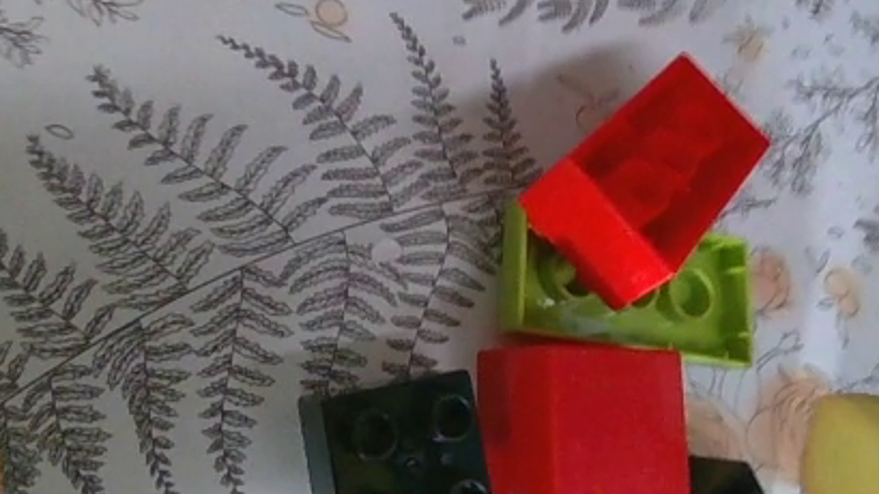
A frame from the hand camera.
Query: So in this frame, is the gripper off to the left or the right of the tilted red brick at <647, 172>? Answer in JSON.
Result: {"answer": "left"}
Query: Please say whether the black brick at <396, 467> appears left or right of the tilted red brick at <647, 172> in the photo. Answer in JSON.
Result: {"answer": "left"}
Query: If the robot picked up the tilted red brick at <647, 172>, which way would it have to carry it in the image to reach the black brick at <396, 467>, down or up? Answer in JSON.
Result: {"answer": "down"}
